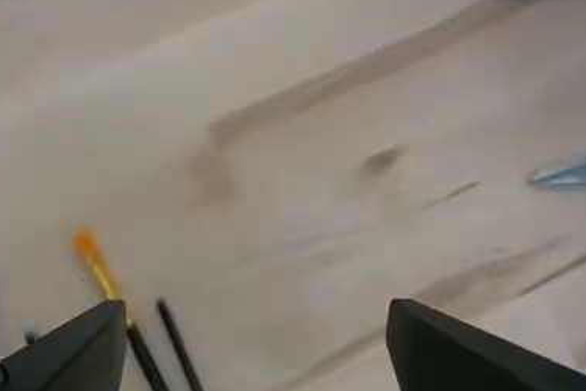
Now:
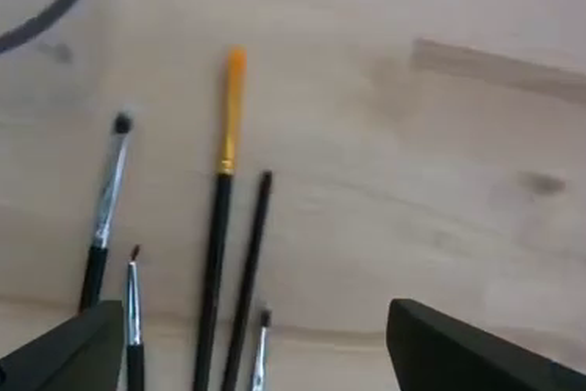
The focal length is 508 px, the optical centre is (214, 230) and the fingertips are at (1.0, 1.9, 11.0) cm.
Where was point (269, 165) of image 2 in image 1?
[157, 295]
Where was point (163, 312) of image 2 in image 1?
out of view
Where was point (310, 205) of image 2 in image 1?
[205, 302]
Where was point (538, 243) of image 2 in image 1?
[403, 210]
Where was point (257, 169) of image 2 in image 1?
[150, 304]
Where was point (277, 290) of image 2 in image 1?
[224, 382]
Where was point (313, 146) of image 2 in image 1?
[180, 259]
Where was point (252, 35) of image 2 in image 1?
[83, 209]
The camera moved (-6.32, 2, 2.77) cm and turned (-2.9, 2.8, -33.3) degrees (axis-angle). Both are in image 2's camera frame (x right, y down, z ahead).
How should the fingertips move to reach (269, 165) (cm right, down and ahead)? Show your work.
Match in image 1: (157, 295)
Lens distortion: small
With the camera's turn undone = (157, 295) rotated by (2.9, -2.8, 33.3) degrees = (114, 222)
Disparity in x = 114 - 269 = -155 px
Pixels from centre = 114 - 214 = -100 px
Depth = (focal length * move right - pixels from centre * move ahead) / disparity = (508 * (-6.32) - (-100) * 2.77) / (-155) = (-3210.56 - (-277)) / (-155) = -2933.56 / (-155) = 18.9 cm
Right of the camera = (x - centre x) * depth / focal length = (269 - 214) * 18.9 / 508 = 2.0 cm
Down from the camera = (y - centre y) * depth / focal length = (165 - 230) * 18.9 / 508 = -2.4 cm
From the fingertips = (right, down, depth) - fingertips = (2.0, -2.4, 18.9) - (1.0, 1.9, 11.0) = (1.0, -4.3, 7.9) cm
Between the fingers? no
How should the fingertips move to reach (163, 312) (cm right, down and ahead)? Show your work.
Match in image 1: out of view, so can't triangulate
Depth: about 18.7 cm
Right of the camera = (x - centre x) * depth / focal length = (163 - 214) * 18.7 / 508 = -1.9 cm
Down from the camera = (y - centre y) * depth / focal length = (312 - 230) * 18.7 / 508 = 3.0 cm
From the fingertips = (right, down, depth) - fingertips = (-1.9, 3.0, 18.7) - (1.0, 1.9, 11.0) = (-2.9, 1.1, 7.7) cm
Between the fingers? no
